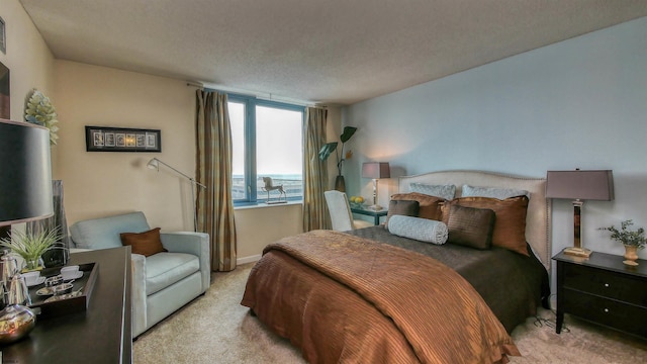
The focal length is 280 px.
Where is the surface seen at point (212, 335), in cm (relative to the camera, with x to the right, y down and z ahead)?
(-90, 125, 227)

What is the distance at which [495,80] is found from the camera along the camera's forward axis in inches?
117

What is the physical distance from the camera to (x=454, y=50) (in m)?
2.66

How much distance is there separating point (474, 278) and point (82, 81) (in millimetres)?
4079

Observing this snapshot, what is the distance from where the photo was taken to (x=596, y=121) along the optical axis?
7.74ft

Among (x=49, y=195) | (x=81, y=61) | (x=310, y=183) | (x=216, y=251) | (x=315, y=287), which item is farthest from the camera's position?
(x=310, y=183)

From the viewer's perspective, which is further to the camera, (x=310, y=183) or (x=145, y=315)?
(x=310, y=183)

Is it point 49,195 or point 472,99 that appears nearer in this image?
point 49,195

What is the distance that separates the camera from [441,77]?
3455mm

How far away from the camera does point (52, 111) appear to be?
6.97 ft

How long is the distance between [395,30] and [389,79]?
4.08ft

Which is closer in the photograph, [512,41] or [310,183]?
[512,41]

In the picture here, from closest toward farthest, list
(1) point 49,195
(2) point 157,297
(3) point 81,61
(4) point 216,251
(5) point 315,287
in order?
(1) point 49,195 → (5) point 315,287 → (2) point 157,297 → (3) point 81,61 → (4) point 216,251

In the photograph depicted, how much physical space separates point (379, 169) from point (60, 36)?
3.52 metres

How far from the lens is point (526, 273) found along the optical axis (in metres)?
2.34

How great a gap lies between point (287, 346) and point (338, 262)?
0.79 metres

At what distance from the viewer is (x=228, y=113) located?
382 cm

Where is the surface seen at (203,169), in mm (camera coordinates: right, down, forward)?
(-1544, -163, 3590)

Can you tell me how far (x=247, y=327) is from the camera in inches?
94.1

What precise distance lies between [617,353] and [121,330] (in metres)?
3.00

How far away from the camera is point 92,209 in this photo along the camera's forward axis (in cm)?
296

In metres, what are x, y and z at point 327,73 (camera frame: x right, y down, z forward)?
(0.04, -1.27, 3.24)

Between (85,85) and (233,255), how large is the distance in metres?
2.50
